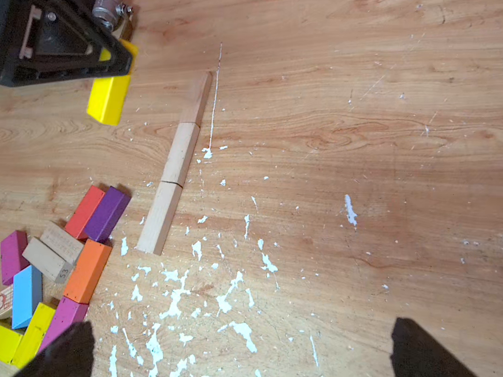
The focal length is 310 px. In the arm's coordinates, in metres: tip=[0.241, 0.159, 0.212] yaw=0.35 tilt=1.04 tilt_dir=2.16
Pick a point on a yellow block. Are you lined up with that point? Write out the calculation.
Yellow block: at (108, 100)
Going straight down, the gripper lands at: (336, 349)
Offset right in the image ≈ -0.151 m
Offset up in the image ≈ 0.174 m
Image right, in the arm's axes = (cos(yaw), sin(yaw)) = (cos(0.35), sin(0.35)) = (0.939, 0.343)
Image up, in the arm's axes = (-sin(yaw), cos(yaw)) = (-0.343, 0.939)
Move = offset right · image right + offset up · image up = -0.151 · (0.939, 0.343) + 0.174 · (-0.343, 0.939) = (-0.201, 0.112) m
Target = tip + move = (0.241, 0.159) + (-0.201, 0.112) = (0.040, 0.271) m
Distance to move = √((-0.201)² + 0.112²) = 0.230 m
Lined up (within 0.02 m)? 0.230 ≥ 0.02, so no
